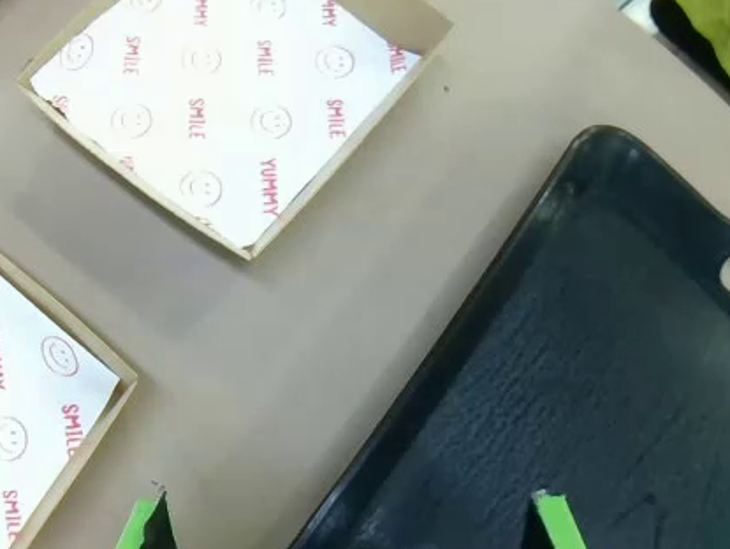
- camera-to-point column 176, row 192 distance: 10.2 in
- d(point column 669, row 257, point column 176, row 192): 9.1 in
- point column 185, row 18 depth (from camera): 11.0 in
- point column 681, row 356 depth from viewpoint: 10.9 in
- point column 512, row 90 vs point column 138, row 194 nearer: point column 138, row 194
- sensor-to-point column 537, row 431 distance: 10.0 in
- point column 669, row 257 distance from viewpoint: 11.4 in
